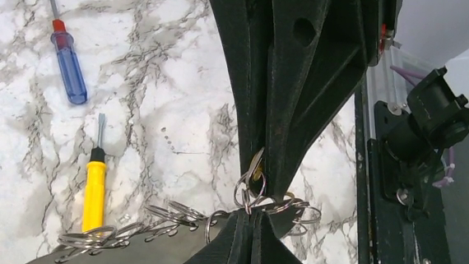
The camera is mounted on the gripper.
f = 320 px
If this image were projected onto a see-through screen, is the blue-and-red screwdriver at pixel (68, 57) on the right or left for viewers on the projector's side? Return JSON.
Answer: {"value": "left"}
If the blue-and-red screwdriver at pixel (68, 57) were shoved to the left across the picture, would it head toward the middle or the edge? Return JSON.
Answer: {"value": "the edge"}
